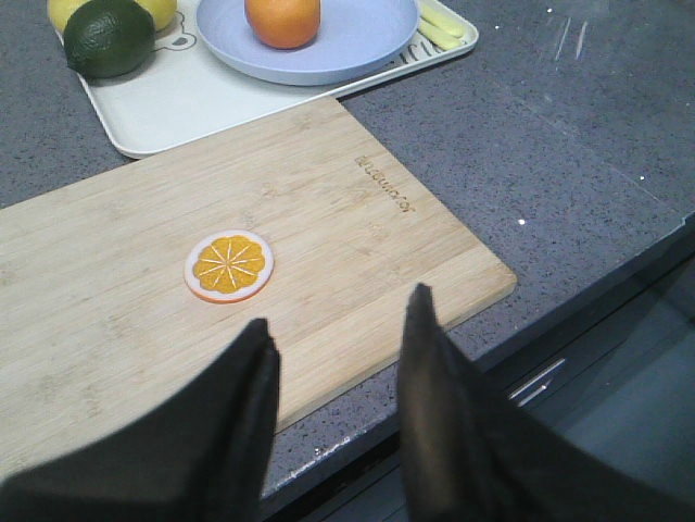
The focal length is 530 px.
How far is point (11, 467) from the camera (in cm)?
26.9
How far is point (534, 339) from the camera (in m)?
0.377
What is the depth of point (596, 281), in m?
0.364
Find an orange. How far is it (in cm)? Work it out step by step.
Pixel: (286, 24)
Opposite edges: (250, 24), (318, 24)
Size in the image = 318 - 250 = 68 px
True size ≈ 6.6 cm
Distance = focal length * true size / size in the image = 530 * 6.6 / 68 = 51.4 cm
